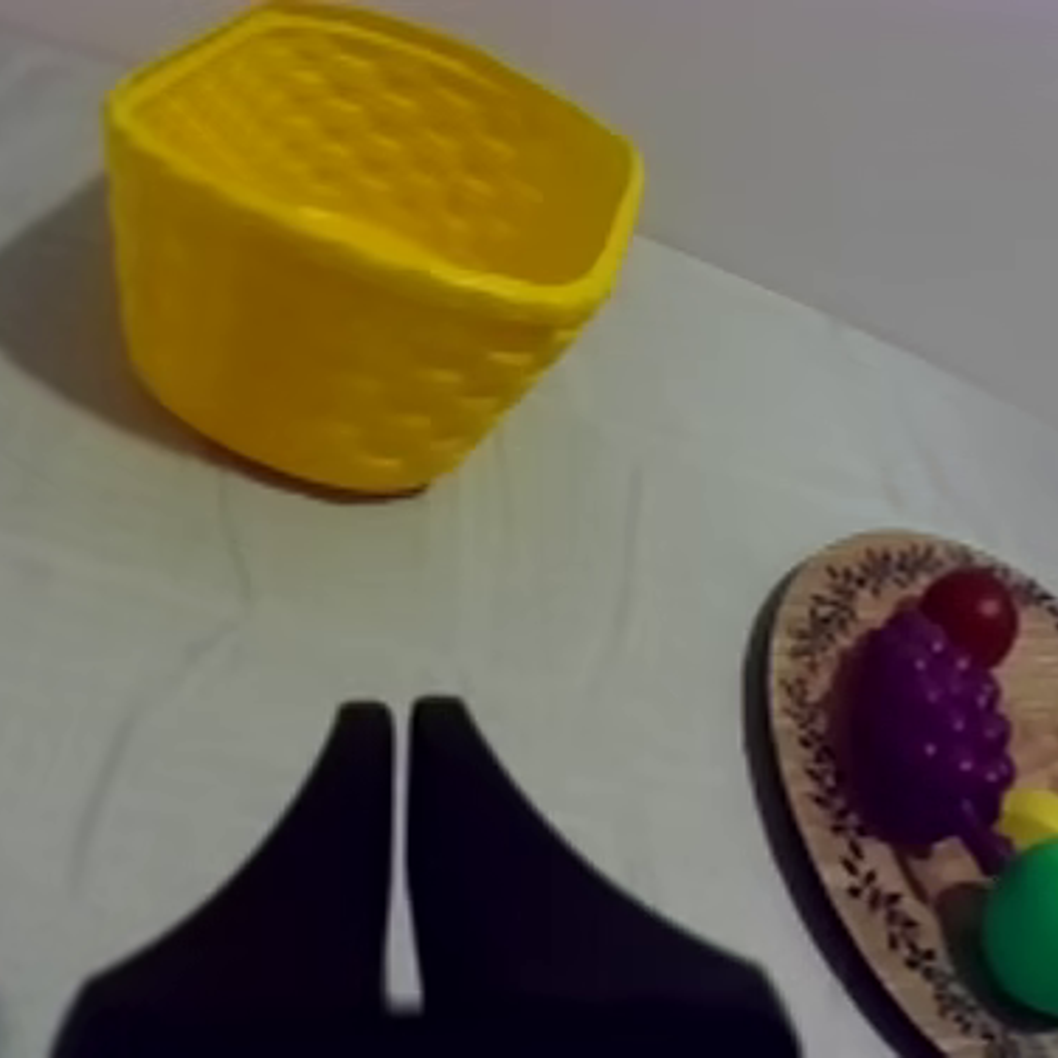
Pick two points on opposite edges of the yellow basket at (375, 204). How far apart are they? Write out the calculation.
True size: about 16.9 cm
Opposite edges: (108, 126), (559, 352)
Size in the image = sqrt((559 - 108)^2 + (352 - 126)^2) = 504 px
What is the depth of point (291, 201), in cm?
53.3
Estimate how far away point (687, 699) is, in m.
0.399
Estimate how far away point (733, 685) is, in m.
0.413
